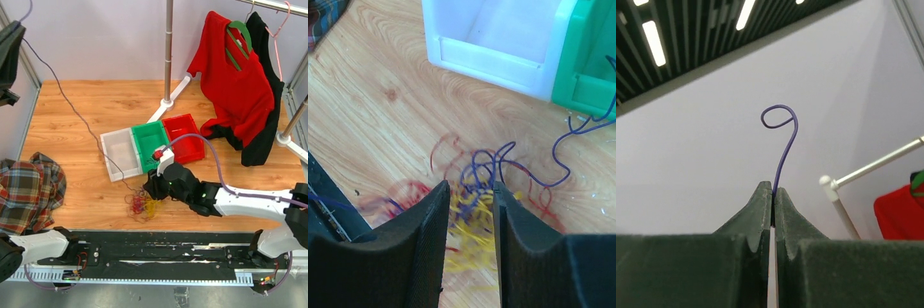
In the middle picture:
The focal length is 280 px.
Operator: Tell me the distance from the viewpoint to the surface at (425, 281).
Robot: 0.08 m
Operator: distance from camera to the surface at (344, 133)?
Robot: 0.32 m
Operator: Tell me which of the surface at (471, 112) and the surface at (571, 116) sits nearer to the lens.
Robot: the surface at (571, 116)
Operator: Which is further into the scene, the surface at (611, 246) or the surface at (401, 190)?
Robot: the surface at (401, 190)
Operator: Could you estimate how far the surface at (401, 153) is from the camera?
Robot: 0.29 m
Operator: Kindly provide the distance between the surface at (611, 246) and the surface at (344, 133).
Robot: 0.33 m
